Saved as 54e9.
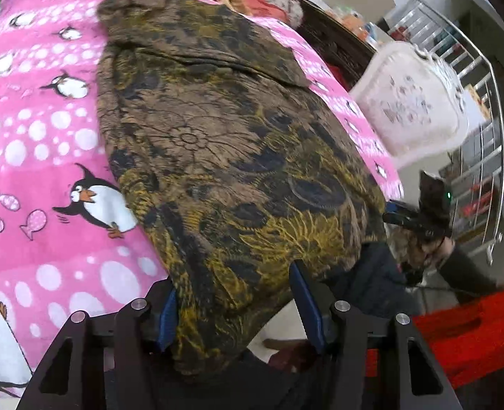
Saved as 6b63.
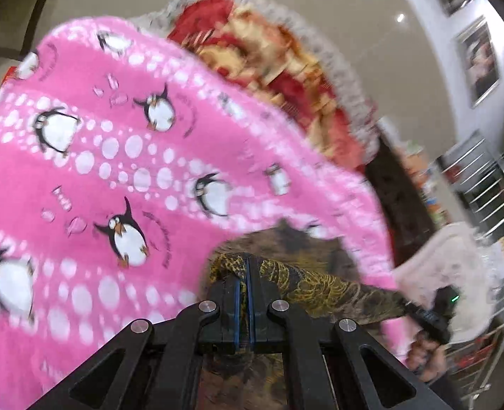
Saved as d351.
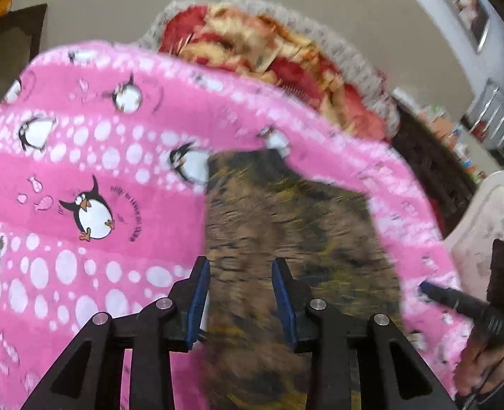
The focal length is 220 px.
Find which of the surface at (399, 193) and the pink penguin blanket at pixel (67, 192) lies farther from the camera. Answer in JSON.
{"answer": "surface at (399, 193)"}
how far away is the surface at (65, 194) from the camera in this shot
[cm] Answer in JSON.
{"answer_cm": 12.9}
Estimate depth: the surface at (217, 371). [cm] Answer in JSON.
{"answer_cm": 11.0}
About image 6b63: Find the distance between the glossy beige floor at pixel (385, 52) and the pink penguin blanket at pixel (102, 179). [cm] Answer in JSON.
{"answer_cm": 152.5}
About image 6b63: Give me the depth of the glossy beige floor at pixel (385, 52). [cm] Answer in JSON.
{"answer_cm": 90.1}
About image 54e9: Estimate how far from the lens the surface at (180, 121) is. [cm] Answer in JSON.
{"answer_cm": 18.6}
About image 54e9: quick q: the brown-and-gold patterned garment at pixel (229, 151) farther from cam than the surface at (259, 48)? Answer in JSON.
{"answer": false}
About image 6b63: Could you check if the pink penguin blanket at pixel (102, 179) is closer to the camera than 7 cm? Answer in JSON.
{"answer": false}
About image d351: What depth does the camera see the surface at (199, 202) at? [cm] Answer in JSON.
{"answer_cm": 19.5}
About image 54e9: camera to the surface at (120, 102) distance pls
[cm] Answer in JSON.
{"answer_cm": 14.9}
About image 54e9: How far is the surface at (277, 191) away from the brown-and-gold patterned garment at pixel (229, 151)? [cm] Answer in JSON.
{"answer_cm": 5.9}
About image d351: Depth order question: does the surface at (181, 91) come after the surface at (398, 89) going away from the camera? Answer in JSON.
{"answer": false}
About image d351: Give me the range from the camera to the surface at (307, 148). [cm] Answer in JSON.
{"answer_cm": 28.8}
